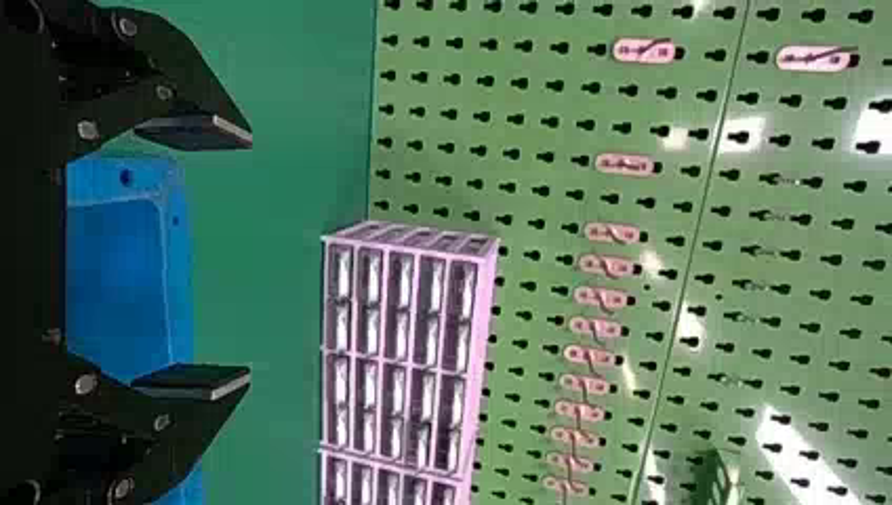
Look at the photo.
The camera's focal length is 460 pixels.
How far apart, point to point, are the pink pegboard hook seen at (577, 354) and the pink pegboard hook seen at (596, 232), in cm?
19.9

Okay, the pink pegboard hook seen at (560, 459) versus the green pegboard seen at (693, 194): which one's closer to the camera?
green pegboard

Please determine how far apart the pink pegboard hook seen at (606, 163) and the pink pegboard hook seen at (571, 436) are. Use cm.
44.8

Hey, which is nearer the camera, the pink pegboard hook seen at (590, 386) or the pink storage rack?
pink storage rack

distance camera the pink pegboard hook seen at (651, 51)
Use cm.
59.9

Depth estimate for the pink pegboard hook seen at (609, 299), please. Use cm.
69.1

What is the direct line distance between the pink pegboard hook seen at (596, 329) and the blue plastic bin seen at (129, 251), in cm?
63.1

